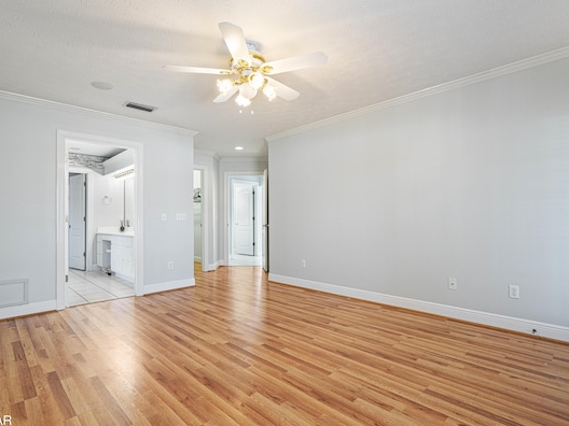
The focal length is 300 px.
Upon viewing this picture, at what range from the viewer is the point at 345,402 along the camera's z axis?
1925mm

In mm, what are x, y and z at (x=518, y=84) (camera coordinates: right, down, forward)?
(2361, -1298, 3082)

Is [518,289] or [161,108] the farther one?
[161,108]

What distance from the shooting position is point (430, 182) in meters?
3.68

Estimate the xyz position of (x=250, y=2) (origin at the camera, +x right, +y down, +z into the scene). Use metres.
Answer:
(-0.24, -1.47, 2.10)

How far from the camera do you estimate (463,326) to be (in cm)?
326

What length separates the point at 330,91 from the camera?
363 centimetres

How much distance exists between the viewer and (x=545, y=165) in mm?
2933

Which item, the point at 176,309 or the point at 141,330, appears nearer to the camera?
the point at 141,330

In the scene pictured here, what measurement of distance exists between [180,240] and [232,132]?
207 centimetres

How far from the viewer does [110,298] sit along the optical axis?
4404 millimetres

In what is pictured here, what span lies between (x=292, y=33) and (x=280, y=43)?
16 cm

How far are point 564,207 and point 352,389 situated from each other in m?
2.58

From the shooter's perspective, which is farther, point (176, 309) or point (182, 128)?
point (182, 128)

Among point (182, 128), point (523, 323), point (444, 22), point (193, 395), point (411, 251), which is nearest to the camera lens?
point (193, 395)

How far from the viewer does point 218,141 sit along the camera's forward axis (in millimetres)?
5894

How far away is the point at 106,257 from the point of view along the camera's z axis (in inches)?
253

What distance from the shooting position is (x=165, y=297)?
14.8 feet

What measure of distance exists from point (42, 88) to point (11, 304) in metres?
2.56

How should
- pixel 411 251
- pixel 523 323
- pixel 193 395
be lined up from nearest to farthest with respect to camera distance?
pixel 193 395 < pixel 523 323 < pixel 411 251

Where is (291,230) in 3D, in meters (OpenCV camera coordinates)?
(0.12, 0.31, 5.33)

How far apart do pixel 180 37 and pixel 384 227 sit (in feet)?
10.4

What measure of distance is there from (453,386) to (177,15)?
10.8 ft
